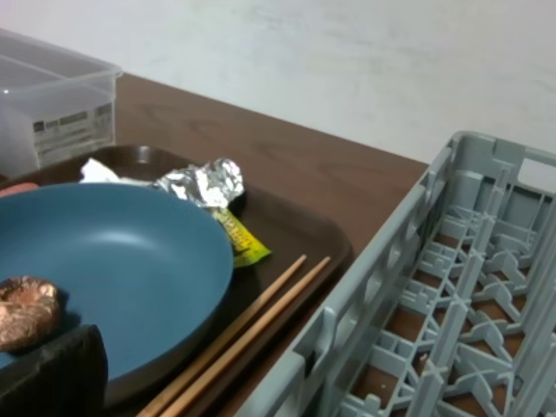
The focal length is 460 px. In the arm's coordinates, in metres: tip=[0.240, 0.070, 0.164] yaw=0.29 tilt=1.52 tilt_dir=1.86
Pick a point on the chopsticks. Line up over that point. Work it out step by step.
Chopsticks: pixel (242, 346)
Spot straight below the gripper: below the picture
Gap right in the picture ≈ -0.049 m
Gap up in the picture ≈ 0.154 m
Picture right, in the arm's axes = (cos(yaw), sin(yaw)) = (cos(0.29), sin(0.29)) = (0.958, 0.286)
Picture up, in the arm's axes = (-sin(yaw), cos(yaw)) = (-0.286, 0.958)
Move = gap right × picture right + gap up × picture up = -0.049 × (0.958, 0.286) + 0.154 × (-0.286, 0.958) = (-0.091, 0.134) m
Goal = tip + move = (0.240, 0.070) + (-0.091, 0.134) = (0.149, 0.204) m
Length of the move = √((-0.091)² + 0.134²) = 0.162 m
Lined up before the move (within 0.02 m)? 0.162 ≥ 0.02, so no
